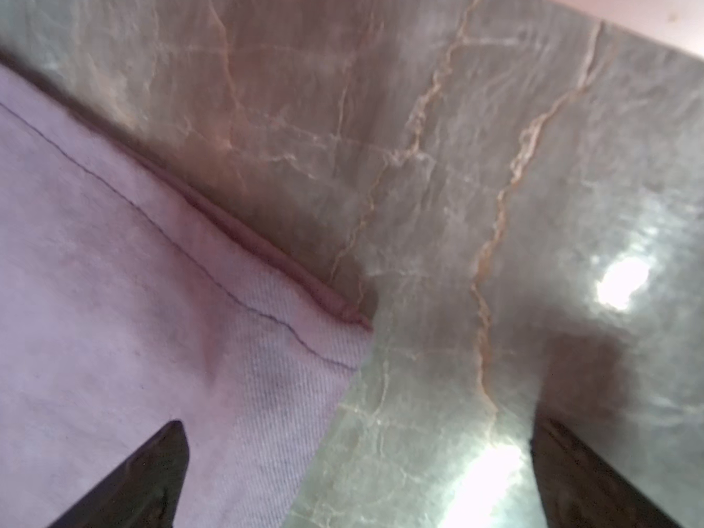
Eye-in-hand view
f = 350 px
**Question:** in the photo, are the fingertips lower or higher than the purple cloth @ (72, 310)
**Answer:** In the photo, the fingertips appear lower than the purple cloth @ (72, 310).

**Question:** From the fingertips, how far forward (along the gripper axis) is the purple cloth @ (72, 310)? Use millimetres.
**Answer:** Estimated 52 millimetres.

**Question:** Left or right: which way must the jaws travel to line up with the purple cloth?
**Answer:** Left.

